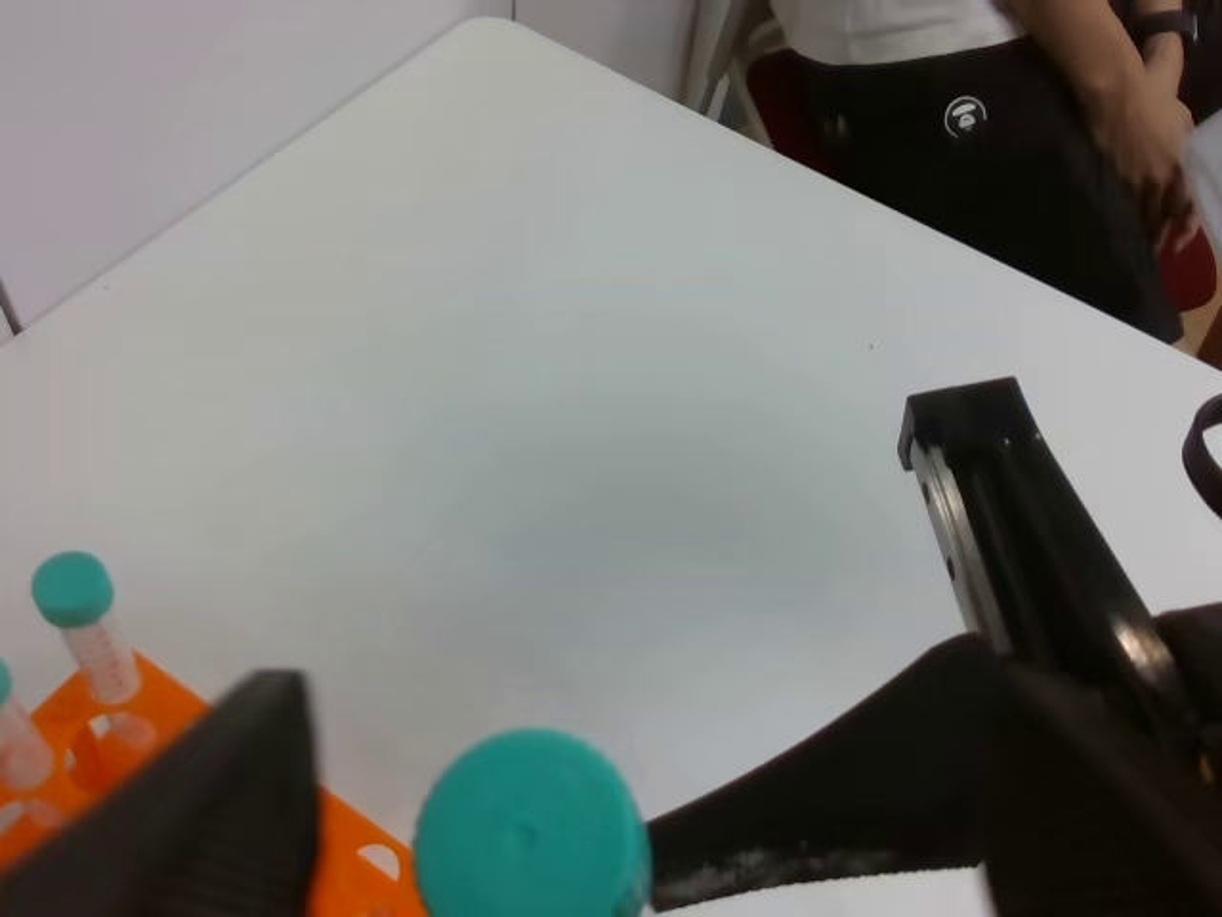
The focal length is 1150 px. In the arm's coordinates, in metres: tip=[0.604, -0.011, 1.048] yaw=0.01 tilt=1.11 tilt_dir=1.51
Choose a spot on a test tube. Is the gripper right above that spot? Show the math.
Test tube: at (73, 593)
Where the gripper would land: below the picture
Gap right in the picture ≈ -0.136 m
Gap up in the picture ≈ 0.132 m
Picture right, in the arm's axes = (cos(yaw), sin(yaw)) = (cos(0.01), sin(0.01)) = (1.000, 0.010)
Picture up, in the arm's axes = (-sin(yaw), cos(yaw)) = (-0.010, 1.000)
Move = gap right · picture right + gap up · picture up = -0.136 · (1.000, 0.010) + 0.132 · (-0.010, 1.000) = (-0.137, 0.131) m
Goal = tip + move = (0.604, -0.011) + (-0.137, 0.131) = (0.467, 0.120) m
Length of the move = √((-0.137)² + 0.131²) = 0.190 m
Lined up (within 0.02 m)? 0.190 ≥ 0.02, so no
